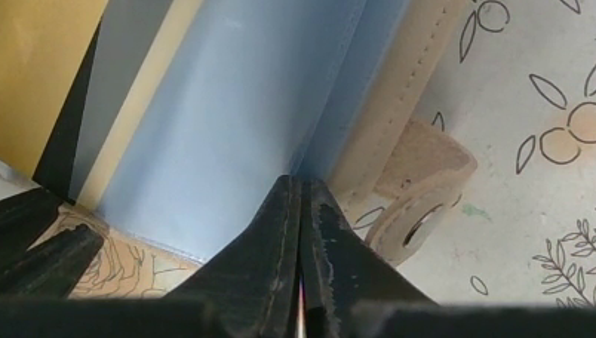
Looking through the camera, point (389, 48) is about 13.4 centimetres away.
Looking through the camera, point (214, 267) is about 9.2 centimetres away.
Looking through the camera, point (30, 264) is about 14.7 centimetres away.
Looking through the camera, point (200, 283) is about 8.6 centimetres away.
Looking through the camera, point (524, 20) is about 13.0 centimetres away.
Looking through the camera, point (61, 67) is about 14.7 centimetres away.
